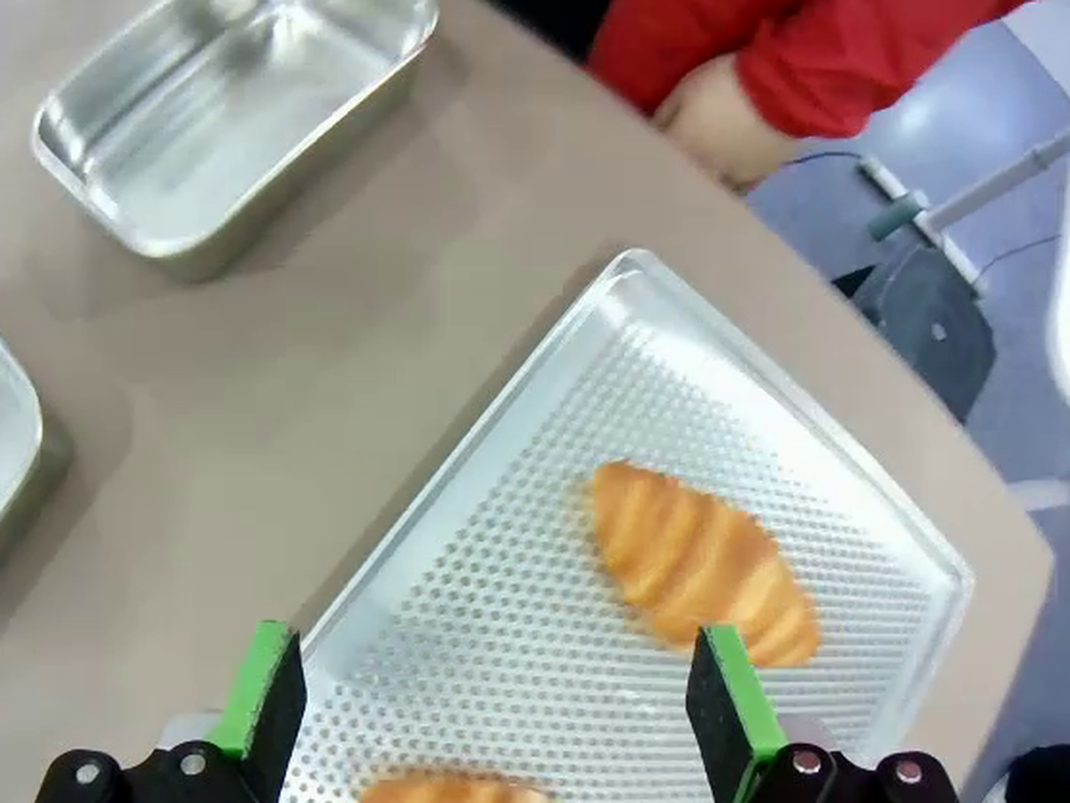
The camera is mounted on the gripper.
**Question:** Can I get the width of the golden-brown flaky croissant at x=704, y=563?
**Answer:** 7.1 cm

